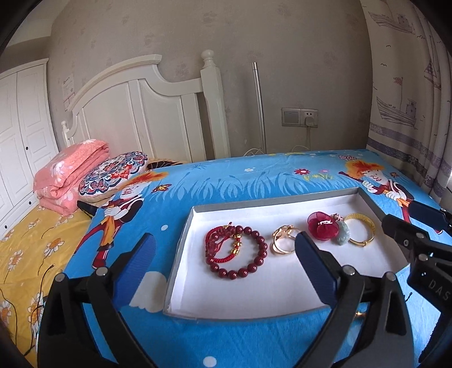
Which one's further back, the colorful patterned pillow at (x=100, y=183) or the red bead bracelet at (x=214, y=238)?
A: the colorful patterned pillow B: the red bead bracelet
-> A: the colorful patterned pillow
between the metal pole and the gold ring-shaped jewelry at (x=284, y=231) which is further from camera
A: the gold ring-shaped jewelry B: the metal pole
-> B: the metal pole
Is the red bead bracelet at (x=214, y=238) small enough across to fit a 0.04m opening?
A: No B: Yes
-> A: No
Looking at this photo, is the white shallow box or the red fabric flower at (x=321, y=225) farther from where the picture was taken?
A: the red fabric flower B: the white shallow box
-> A: the red fabric flower
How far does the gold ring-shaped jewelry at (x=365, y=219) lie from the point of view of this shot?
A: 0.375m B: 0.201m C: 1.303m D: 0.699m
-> B: 0.201m
